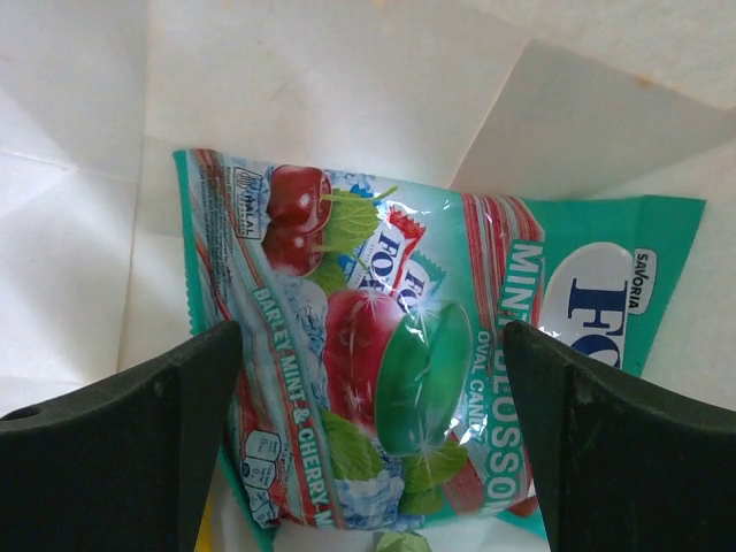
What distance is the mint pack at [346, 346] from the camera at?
Approx. 13.4 centimetres.

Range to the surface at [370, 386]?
Approx. 13.5 centimetres.

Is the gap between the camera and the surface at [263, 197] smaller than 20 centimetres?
Yes.

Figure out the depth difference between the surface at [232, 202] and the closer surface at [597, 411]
Approx. 4.8 centimetres.

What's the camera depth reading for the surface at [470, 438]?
Approx. 14.0 centimetres.

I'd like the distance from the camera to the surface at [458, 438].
Approx. 14.0 centimetres.

